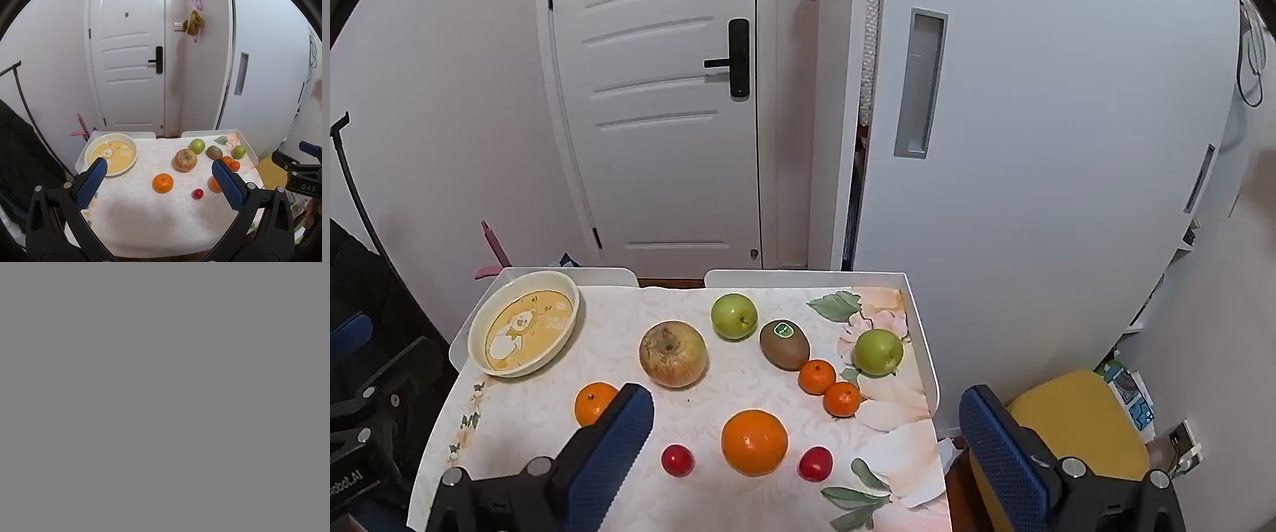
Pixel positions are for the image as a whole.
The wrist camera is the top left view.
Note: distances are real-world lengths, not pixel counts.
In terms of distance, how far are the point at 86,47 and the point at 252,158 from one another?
1516 millimetres

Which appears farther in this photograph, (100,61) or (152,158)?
(100,61)

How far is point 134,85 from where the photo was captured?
1206 mm

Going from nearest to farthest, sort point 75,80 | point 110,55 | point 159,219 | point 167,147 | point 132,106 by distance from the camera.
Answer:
point 159,219
point 167,147
point 75,80
point 110,55
point 132,106

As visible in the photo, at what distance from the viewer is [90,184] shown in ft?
0.232

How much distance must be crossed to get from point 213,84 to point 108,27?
1082mm

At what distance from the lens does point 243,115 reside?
539mm

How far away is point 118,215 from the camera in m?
0.246

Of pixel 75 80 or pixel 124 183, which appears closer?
pixel 124 183

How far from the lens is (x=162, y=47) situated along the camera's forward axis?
3.192ft

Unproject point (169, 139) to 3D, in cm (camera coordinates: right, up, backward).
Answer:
(3.7, -5.9, -49.4)

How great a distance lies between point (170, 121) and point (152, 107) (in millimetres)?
275

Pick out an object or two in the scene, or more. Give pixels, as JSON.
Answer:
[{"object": "dark chair", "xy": [16, 153]}]

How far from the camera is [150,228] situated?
22.1 centimetres

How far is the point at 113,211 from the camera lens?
0.833 feet

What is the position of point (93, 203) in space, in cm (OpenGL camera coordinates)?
(-19.0, -22.4, -26.1)

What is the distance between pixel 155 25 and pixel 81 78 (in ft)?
2.795

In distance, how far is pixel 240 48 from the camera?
348 mm
